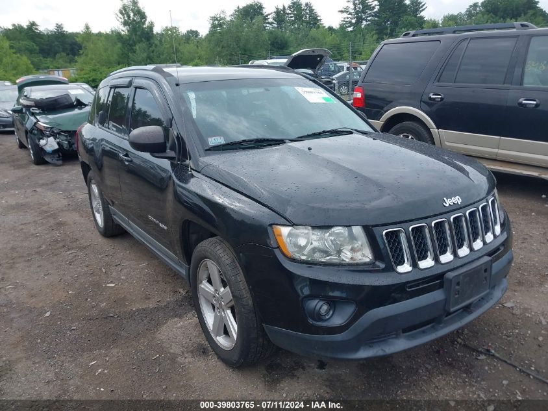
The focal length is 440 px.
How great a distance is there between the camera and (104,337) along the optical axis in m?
3.25

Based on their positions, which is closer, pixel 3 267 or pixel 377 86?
pixel 3 267

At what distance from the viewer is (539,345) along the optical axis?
2.87 metres

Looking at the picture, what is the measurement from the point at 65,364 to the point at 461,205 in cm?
272

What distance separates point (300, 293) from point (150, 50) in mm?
37621

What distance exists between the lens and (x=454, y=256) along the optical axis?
92.6 inches

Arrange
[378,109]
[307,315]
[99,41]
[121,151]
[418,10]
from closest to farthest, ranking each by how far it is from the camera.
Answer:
1. [307,315]
2. [121,151]
3. [378,109]
4. [99,41]
5. [418,10]

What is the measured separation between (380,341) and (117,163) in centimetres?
283

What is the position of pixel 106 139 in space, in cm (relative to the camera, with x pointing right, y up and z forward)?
(-163, 64, 427)

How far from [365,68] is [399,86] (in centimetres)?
81

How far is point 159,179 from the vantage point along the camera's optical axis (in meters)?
3.23

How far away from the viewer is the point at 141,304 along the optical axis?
3698 mm

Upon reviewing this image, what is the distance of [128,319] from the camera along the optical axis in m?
3.48

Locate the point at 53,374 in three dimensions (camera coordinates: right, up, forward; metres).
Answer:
(-1.44, -1.10, 2.87)

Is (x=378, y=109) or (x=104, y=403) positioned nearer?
(x=104, y=403)

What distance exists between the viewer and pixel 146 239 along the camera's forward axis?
12.5 feet

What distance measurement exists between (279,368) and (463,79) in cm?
484

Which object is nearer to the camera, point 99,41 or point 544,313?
point 544,313

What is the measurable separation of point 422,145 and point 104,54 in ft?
138

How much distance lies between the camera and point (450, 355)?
281cm

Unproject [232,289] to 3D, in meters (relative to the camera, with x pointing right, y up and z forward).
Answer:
(-0.23, -0.47, 2.45)

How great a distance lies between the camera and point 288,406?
249 centimetres

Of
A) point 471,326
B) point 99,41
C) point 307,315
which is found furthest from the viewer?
point 99,41
